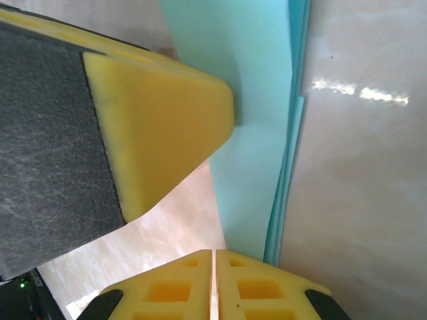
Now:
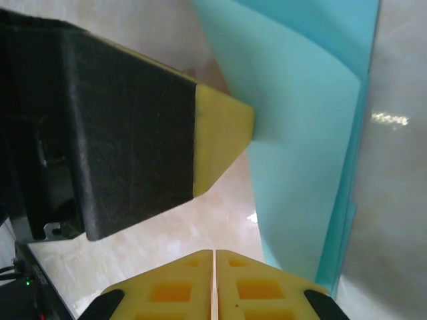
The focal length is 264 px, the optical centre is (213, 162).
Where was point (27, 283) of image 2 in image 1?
[22, 285]
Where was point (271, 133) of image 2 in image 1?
moved
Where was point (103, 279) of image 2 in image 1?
[90, 288]
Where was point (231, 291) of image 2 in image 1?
on the gripper
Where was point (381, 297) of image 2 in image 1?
out of view
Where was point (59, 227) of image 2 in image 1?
moved
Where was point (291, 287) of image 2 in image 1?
on the gripper
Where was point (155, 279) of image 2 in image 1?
on the gripper
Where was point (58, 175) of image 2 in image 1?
out of view
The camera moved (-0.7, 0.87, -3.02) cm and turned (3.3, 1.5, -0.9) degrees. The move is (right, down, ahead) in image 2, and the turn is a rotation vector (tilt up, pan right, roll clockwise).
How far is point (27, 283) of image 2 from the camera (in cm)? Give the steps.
In image 1: (22, 285)
Lens distortion: small
Corrected for the turn = (22, 285) rotated by (-3.3, -1.5, 0.9) degrees = (3, 304)
Shift in x = 3 − 27 = -24 px
Pixels from centre = 3 − 213 = -210 px
Depth = (focal length × move right − pixels from centre × move ahead) ÷ shift = (264 × (-0.7) − (-210) × (-3.02)) ÷ (-24) = (-184.8 − 634.2) ÷ (-24) = -819 ÷ (-24) = 34.1 cm
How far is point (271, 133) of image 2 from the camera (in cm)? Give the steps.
In image 1: it moved, so can't triangulate
Depth by eye ≈ 10.3 cm
